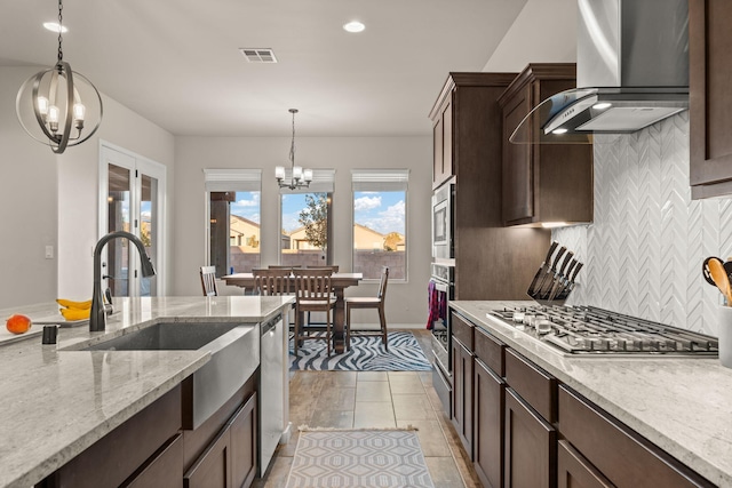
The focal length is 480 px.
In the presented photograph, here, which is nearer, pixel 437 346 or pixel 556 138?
pixel 556 138

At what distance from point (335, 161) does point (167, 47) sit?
331 centimetres

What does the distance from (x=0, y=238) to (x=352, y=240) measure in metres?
4.10

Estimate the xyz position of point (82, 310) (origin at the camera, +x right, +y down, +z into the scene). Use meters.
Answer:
(-1.15, 0.27, 1.93)

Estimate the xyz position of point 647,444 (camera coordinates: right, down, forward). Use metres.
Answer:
(0.55, 0.39, 0.93)

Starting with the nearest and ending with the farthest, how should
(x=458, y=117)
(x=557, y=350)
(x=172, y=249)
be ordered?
1. (x=557, y=350)
2. (x=458, y=117)
3. (x=172, y=249)

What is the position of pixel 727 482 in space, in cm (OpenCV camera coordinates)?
(54, 35, 71)

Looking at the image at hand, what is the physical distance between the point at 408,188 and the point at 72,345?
5802 mm

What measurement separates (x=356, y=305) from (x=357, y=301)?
0.33 feet

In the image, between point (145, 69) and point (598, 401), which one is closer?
point (598, 401)

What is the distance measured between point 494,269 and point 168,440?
2.30 meters

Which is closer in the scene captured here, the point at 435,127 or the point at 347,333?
the point at 435,127

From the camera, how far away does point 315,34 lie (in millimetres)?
3668

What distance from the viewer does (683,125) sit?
1.85m

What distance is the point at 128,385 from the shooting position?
1076mm

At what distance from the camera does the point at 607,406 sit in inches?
41.5

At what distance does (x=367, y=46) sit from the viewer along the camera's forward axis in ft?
12.7

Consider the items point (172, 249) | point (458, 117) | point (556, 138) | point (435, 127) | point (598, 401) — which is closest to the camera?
point (598, 401)

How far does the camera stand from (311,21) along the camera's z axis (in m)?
3.44

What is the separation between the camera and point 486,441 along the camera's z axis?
7.05 feet

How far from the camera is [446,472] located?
8.30 feet

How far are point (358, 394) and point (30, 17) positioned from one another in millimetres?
3703

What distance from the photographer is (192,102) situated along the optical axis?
213 inches
